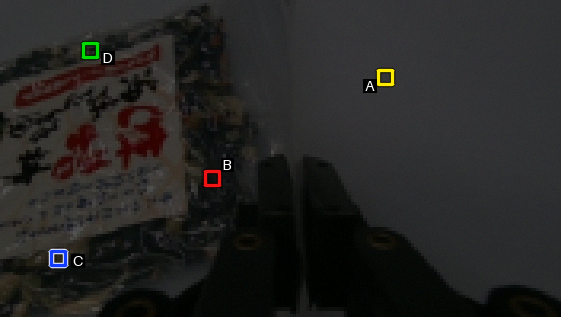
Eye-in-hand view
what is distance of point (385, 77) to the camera 15.9 centimetres.
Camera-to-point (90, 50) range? 17.8 centimetres.
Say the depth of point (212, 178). 11.4 centimetres.
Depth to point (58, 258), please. 11.6 centimetres.
